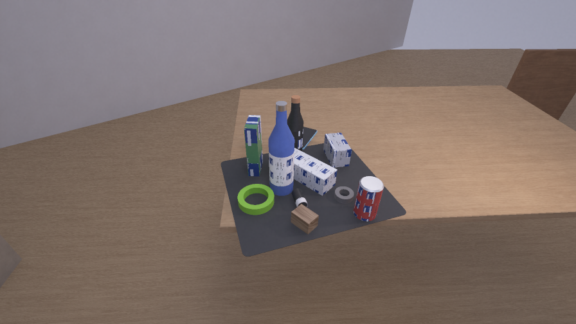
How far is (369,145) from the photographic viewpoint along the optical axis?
116.8 cm

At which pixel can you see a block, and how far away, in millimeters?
[305,218], 800 millimeters

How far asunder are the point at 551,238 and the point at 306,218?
2052mm

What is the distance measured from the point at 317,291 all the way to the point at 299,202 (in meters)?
0.969

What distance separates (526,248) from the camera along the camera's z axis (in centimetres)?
186.5

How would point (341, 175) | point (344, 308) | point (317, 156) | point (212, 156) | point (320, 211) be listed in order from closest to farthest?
1. point (320, 211)
2. point (341, 175)
3. point (317, 156)
4. point (344, 308)
5. point (212, 156)

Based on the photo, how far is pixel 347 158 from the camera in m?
1.034

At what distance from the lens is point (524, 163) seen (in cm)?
108.5

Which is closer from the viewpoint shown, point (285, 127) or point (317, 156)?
point (285, 127)

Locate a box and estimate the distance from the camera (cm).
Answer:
(337, 150), 101.2 cm

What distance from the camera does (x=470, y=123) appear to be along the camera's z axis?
4.322 feet

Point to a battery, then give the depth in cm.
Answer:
[299, 197], 88.0 cm

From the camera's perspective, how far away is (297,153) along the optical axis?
1003 mm

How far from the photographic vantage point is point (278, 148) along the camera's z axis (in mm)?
822

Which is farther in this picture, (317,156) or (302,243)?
(302,243)

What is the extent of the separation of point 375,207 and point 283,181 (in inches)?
10.87

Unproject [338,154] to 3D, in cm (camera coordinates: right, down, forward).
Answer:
(17.4, -2.6, 101.7)

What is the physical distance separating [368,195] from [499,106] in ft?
3.715

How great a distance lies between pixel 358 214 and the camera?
0.845m

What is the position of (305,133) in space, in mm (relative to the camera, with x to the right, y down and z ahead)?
(73, -118, 1217)
